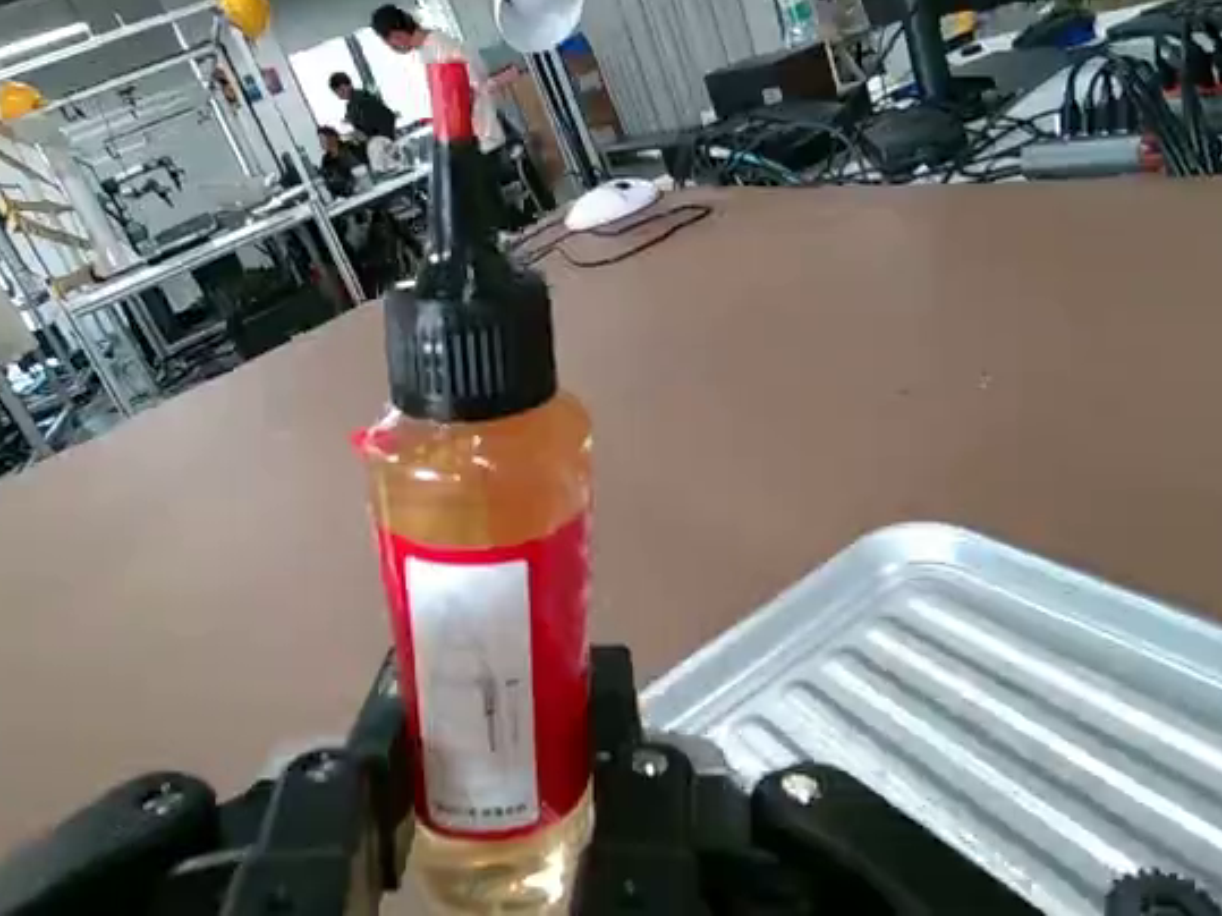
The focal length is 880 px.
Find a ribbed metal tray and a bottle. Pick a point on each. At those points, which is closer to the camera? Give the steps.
Ribbed metal tray: pixel (1082, 733), depth ≈ 23.8 cm
Bottle: pixel (477, 456), depth ≈ 10.7 cm
Depths: 10.7 < 23.8
Answer: bottle
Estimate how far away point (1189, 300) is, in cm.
43.1
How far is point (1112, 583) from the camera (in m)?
0.27
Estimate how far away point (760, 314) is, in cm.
63.6
